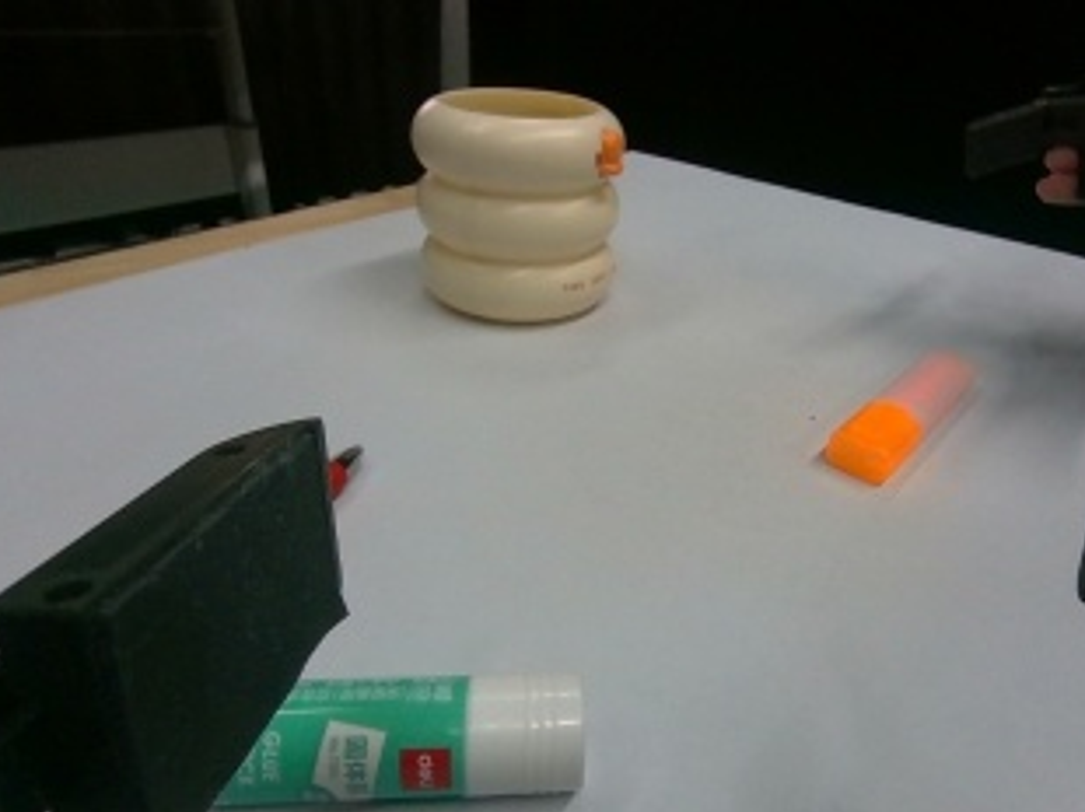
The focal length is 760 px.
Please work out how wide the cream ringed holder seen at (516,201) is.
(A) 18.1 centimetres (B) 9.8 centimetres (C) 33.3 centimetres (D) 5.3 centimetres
B
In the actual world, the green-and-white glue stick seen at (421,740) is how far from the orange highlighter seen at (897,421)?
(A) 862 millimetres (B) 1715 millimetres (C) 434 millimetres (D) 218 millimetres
D
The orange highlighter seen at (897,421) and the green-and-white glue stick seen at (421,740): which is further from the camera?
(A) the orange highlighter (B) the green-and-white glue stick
A
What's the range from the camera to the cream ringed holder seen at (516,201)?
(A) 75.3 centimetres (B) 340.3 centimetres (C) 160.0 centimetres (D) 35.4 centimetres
D
